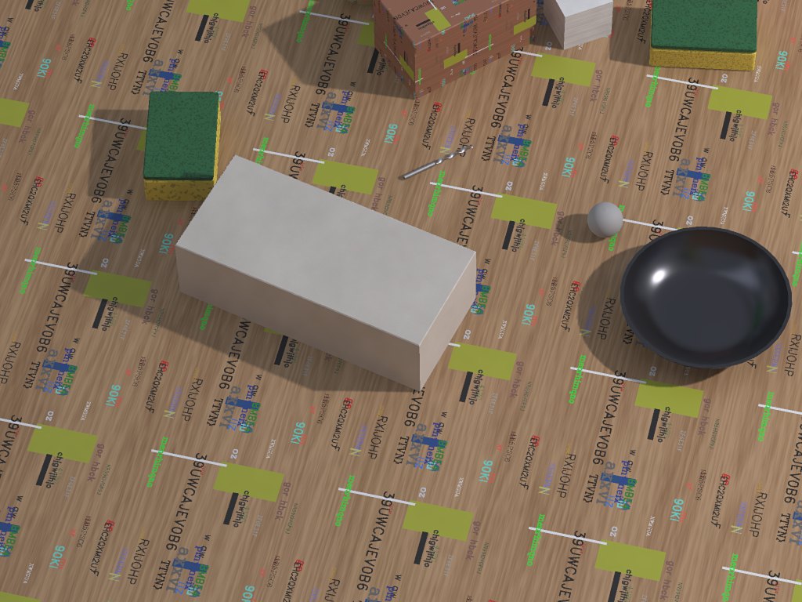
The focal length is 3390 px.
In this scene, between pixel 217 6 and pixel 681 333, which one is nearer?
pixel 681 333

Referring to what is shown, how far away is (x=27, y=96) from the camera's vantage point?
2.930 metres

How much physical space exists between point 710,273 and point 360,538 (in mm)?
381

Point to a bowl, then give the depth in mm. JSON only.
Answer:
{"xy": [706, 297], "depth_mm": 2798}

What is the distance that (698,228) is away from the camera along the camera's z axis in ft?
9.209

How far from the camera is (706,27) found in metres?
2.924

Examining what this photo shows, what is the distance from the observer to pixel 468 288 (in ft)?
9.093

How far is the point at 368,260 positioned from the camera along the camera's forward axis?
2.745 metres

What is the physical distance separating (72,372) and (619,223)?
46.9 cm

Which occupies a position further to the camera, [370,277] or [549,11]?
[549,11]

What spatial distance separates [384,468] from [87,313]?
0.948 feet

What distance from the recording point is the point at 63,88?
293.5cm

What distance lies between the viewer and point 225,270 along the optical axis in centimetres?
275.0

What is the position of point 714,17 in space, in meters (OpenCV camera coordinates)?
(0.271, -0.244, 2.930)

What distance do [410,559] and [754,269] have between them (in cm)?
38.9

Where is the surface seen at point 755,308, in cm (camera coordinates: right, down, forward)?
(29.1, 0.6, 278.9)

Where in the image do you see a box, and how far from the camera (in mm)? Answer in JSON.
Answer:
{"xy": [326, 272], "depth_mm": 2739}

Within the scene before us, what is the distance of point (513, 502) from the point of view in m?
2.695
